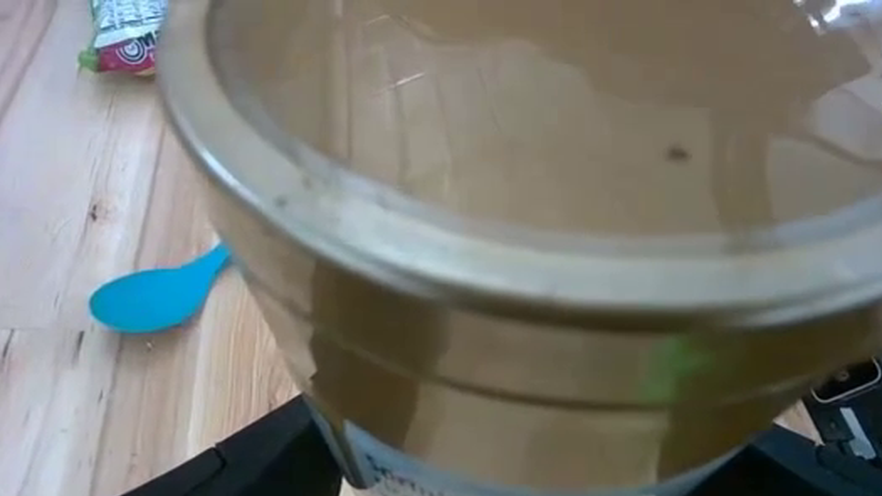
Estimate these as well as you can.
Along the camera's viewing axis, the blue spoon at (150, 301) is 252 millimetres out.
